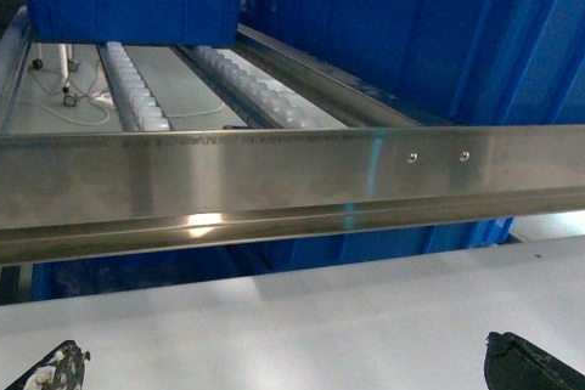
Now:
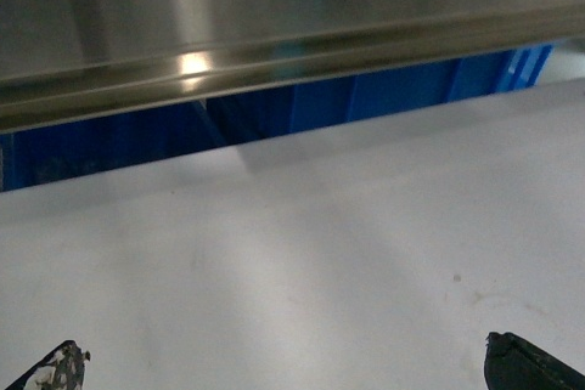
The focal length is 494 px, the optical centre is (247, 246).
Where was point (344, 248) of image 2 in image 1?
[337, 369]
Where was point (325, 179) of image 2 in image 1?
[323, 310]
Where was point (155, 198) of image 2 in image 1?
[185, 315]
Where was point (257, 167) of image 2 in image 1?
[269, 295]
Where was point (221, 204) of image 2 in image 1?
[239, 324]
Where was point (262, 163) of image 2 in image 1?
[272, 293]
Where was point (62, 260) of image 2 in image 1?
[108, 360]
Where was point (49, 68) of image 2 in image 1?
[129, 216]
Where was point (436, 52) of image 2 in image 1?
[413, 221]
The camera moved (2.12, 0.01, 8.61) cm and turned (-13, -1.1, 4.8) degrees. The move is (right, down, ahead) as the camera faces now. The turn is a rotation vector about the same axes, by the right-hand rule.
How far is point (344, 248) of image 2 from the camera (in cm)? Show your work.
Match in image 1: (337, 369)
Lens distortion: small
Corrected for the turn = (337, 369) rotated by (13, 1.1, -4.8) degrees = (349, 247)
Shift in x = 349 - 344 = 5 px, too small to triangulate
Depth by eye ~ 33.9 cm
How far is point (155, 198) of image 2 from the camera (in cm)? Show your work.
Match in image 1: (185, 315)
Lens distortion: small
Corrected for the turn = (185, 315) rotated by (13, 1.1, -4.8) degrees = (196, 207)
Shift in x = 196 - 155 = 41 px
Pixels from centre = 196 - 247 = -51 px
Depth = (focal length * move right - pixels from centre * move ahead) / shift = (494 * 2.12 - (-51) * 8.61) / 41 = (1047.28 - (-439.11)) / 41 = 1486.39 / 41 = 36.3 cm
